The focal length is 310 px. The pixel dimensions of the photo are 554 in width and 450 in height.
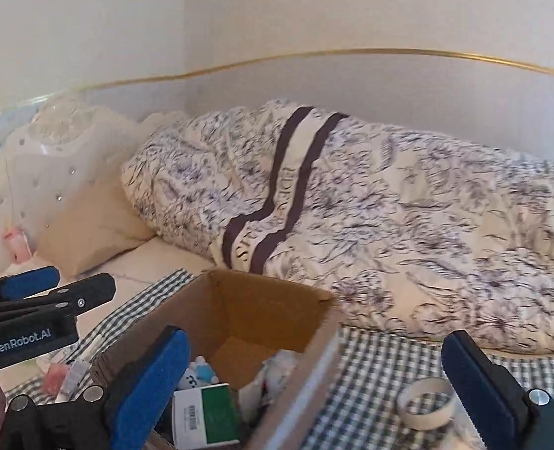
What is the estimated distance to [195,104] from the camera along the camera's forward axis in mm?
1657

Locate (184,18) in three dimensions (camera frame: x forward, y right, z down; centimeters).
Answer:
(150.5, -60.6, -125.2)

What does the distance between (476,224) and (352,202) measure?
30.9 cm

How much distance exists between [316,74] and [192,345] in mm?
1190

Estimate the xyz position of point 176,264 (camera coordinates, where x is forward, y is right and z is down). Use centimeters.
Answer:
(79.7, -27.3, 10.2)

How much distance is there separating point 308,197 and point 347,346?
1.375 feet

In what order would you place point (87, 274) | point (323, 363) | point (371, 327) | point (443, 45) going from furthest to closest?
1. point (443, 45)
2. point (87, 274)
3. point (371, 327)
4. point (323, 363)

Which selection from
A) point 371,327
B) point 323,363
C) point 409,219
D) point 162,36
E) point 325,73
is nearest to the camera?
point 323,363

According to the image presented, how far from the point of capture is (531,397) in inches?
2.09

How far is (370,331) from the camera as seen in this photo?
0.50m

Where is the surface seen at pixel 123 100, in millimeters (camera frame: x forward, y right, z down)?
(1343, -801, -635)

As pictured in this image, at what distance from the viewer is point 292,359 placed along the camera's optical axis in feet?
1.06

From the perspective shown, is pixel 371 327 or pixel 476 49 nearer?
pixel 371 327

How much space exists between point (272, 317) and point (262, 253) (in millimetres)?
188

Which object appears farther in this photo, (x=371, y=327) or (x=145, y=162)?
(x=145, y=162)

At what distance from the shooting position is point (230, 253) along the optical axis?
65.8 centimetres

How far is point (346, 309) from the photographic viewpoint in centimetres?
51.3

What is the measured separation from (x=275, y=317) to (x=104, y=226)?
69.9 cm

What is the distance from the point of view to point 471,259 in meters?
0.50

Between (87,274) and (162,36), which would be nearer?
(87,274)

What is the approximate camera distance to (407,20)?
943 mm

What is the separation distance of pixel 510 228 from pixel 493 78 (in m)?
0.73

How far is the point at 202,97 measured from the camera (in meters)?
1.62
